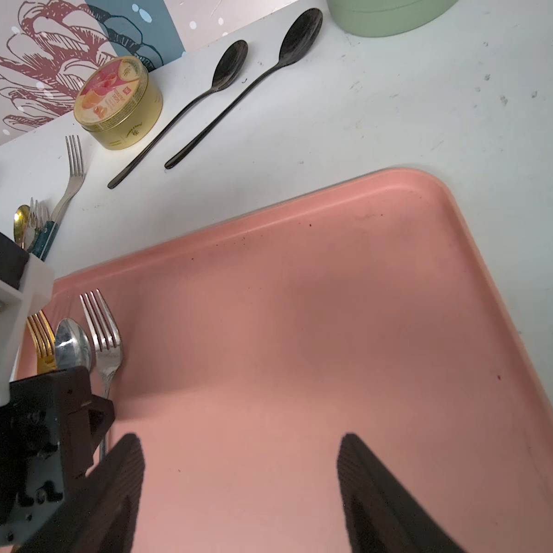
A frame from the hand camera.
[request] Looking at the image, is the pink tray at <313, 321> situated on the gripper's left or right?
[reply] right
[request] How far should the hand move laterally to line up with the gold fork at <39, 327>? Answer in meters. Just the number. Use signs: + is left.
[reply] 0.191
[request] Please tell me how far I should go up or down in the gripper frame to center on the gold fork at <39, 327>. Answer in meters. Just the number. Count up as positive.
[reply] -0.086
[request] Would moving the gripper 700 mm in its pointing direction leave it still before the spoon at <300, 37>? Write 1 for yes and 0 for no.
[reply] 0
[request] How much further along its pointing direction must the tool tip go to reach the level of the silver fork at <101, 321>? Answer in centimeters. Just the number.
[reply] 16.9
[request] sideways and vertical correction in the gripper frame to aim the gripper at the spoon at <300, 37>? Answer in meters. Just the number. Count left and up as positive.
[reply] -0.061, 0.148
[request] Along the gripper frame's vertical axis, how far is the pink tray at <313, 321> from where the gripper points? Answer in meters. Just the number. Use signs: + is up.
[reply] -0.039
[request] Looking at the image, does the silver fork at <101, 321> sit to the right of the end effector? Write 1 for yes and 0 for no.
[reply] 0
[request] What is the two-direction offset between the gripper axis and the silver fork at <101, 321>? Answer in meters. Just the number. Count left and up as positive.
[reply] 0.126, -0.073
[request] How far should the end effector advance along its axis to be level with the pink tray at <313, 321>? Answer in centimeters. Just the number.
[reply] 12.1
